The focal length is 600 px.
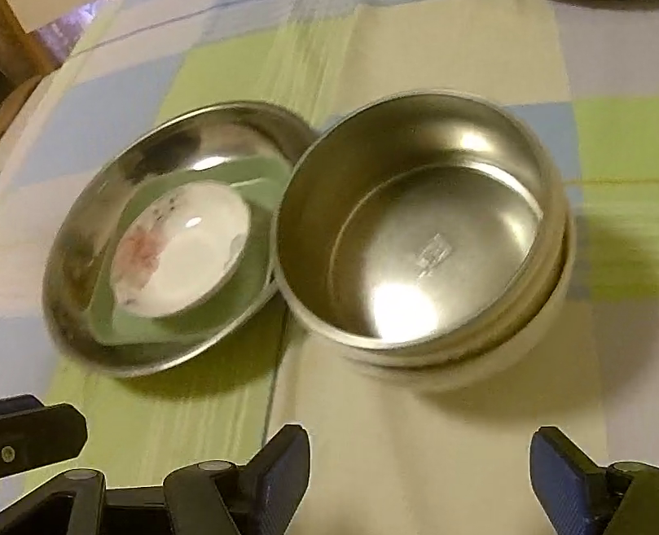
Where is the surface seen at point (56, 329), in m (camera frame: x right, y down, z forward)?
(-0.182, 0.039, 0.374)

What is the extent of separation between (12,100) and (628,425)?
237.7cm

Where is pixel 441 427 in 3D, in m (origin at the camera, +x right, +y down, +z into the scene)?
(0.052, 0.076, 0.281)

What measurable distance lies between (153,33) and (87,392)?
438 millimetres

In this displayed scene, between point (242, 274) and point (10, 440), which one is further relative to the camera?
point (242, 274)

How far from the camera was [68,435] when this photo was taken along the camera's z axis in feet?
0.67

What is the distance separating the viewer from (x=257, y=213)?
0.41m

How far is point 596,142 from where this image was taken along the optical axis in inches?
13.34

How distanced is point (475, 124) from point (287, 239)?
9.7 cm

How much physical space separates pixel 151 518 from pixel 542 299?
7.31 inches

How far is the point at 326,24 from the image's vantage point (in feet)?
1.71

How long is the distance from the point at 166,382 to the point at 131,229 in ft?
0.39

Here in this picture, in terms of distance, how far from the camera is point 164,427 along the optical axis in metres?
0.34

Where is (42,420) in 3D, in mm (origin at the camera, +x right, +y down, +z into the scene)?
(-102, 52, 193)

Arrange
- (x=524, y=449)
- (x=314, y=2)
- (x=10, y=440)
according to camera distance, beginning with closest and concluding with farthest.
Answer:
1. (x=10, y=440)
2. (x=524, y=449)
3. (x=314, y=2)

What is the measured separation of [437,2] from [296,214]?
1.018 feet

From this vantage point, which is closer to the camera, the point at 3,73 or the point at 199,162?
the point at 199,162

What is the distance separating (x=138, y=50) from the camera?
630 mm

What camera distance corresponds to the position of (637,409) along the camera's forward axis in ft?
0.81

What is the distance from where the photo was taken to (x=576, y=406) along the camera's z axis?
0.852 ft

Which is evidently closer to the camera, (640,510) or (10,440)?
(640,510)

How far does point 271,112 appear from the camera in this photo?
0.42m

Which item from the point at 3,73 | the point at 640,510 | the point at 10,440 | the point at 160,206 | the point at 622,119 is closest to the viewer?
the point at 640,510
